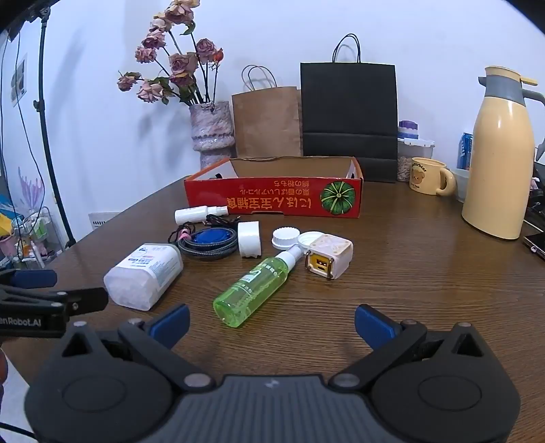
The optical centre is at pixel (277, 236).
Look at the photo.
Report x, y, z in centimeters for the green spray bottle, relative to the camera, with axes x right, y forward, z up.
(-1.5, 23.5, -4.0)
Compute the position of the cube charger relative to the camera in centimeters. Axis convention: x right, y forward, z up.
(5.9, 26.8, -1.7)
